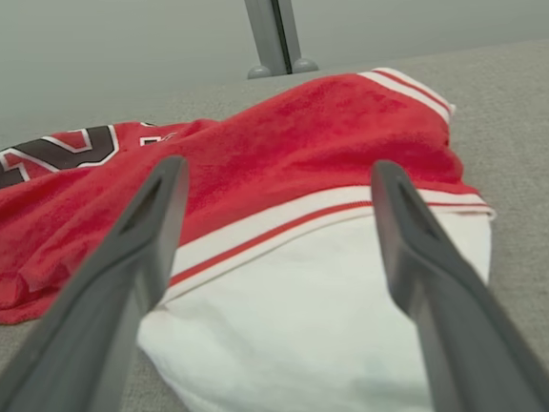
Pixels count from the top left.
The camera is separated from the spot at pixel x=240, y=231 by 204 millimeters.
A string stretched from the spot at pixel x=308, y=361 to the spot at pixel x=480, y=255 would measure 75 millimeters.
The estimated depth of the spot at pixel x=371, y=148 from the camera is 206 millimeters.
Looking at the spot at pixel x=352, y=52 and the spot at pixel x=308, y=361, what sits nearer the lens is the spot at pixel x=308, y=361.
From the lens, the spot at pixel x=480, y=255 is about 174 millimeters away.
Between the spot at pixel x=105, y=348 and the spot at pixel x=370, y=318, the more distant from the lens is the spot at pixel x=370, y=318.
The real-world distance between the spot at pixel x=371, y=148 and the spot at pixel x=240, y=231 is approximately 68 millimeters.
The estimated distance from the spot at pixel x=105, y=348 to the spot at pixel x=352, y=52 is 658 millimeters.
